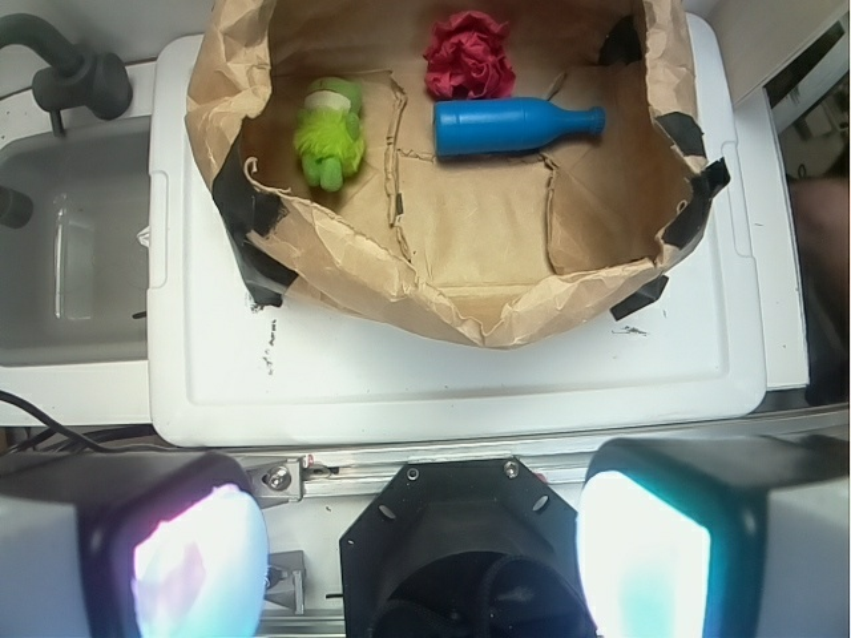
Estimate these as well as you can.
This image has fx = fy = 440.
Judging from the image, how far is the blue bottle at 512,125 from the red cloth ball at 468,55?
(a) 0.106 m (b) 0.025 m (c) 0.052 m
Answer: c
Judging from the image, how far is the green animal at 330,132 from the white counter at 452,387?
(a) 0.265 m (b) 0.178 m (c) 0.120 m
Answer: b
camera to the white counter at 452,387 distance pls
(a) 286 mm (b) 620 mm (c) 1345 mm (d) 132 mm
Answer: a
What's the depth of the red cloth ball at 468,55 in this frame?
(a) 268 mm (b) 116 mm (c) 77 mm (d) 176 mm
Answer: a
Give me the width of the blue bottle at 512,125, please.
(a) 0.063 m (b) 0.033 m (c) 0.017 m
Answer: b
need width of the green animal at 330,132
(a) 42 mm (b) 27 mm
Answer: a
